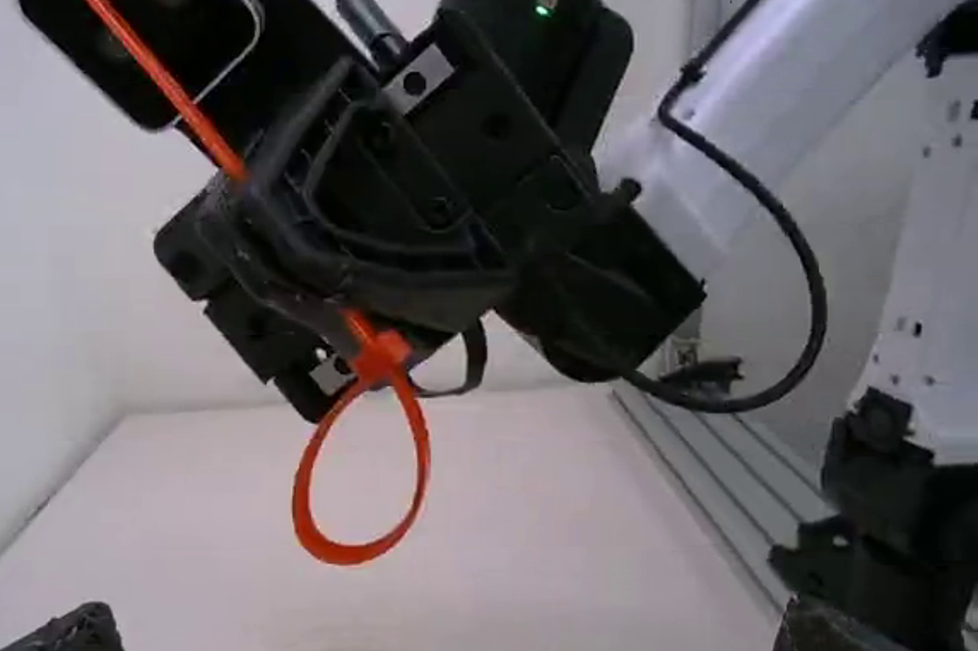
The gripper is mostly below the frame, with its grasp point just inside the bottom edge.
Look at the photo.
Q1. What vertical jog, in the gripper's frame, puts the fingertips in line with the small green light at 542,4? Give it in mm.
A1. 92 millimetres up

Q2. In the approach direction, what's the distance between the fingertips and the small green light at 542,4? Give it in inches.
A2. 7.3 inches

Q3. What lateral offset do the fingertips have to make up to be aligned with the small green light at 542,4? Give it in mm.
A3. 32 millimetres to the right

